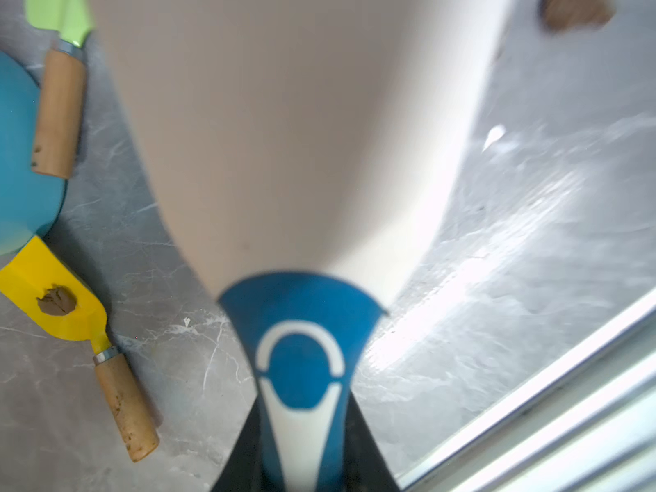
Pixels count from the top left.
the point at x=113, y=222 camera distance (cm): 20.6
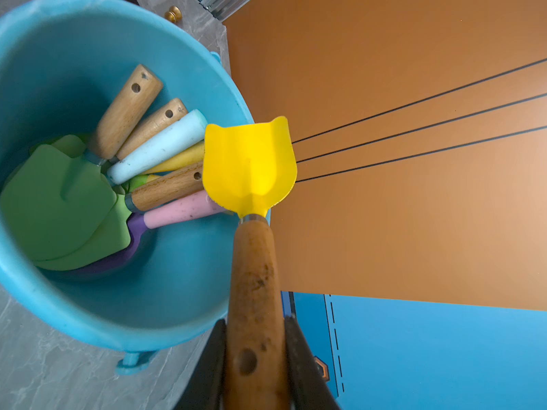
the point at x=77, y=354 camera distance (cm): 22.7
